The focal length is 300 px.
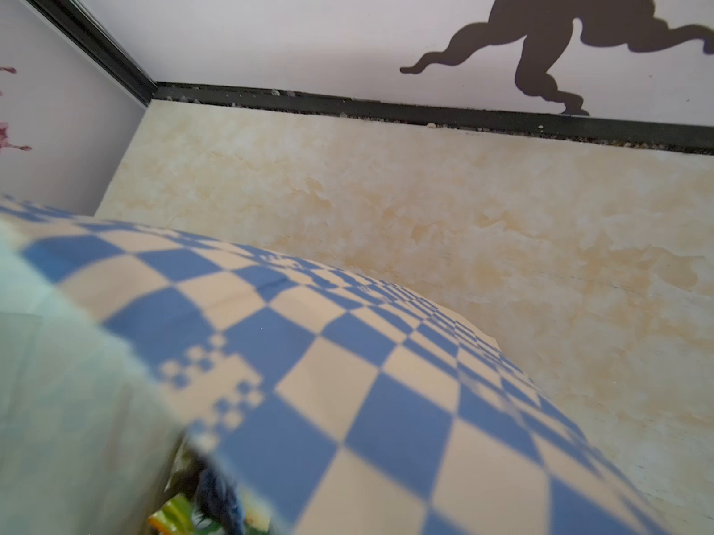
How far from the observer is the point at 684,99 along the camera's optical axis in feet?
0.945

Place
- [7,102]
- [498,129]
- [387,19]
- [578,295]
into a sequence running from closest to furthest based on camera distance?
[578,295] < [387,19] < [498,129] < [7,102]

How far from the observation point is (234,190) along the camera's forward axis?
0.375m

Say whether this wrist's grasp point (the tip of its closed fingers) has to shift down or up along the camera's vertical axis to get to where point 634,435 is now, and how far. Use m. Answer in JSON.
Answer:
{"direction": "down", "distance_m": 0.068}

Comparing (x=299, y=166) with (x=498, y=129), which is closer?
(x=498, y=129)

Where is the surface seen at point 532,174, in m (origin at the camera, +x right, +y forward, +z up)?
(0.171, 0.301, 0.086)

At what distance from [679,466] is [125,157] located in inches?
26.92

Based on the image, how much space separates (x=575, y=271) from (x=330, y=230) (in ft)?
0.761

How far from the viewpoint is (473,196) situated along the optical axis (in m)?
0.308

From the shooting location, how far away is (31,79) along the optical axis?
36.4cm

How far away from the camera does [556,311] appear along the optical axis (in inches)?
10.57

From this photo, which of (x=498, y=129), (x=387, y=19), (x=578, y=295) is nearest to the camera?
(x=578, y=295)

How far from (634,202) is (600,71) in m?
0.119

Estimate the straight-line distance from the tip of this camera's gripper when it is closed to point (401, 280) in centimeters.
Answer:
21.4

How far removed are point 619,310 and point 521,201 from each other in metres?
0.114

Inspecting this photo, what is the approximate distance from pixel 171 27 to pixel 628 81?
524 mm

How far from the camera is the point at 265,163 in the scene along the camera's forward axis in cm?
37.5

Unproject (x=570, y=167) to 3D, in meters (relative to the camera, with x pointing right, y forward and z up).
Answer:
(0.202, 0.295, 0.089)

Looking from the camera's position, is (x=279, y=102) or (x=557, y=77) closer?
(x=557, y=77)

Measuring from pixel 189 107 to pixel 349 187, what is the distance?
297mm

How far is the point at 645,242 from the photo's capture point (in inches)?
10.54

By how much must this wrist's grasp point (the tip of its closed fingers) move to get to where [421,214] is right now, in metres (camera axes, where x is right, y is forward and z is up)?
(0.071, 0.218, 0.099)

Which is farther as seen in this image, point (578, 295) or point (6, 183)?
point (6, 183)

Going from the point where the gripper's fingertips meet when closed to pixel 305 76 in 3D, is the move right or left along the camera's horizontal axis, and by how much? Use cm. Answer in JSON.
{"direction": "left", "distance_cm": 6.4}

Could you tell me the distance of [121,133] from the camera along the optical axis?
18.93 inches

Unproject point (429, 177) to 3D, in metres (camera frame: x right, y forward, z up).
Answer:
(0.076, 0.323, 0.090)

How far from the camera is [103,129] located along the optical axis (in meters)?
0.456
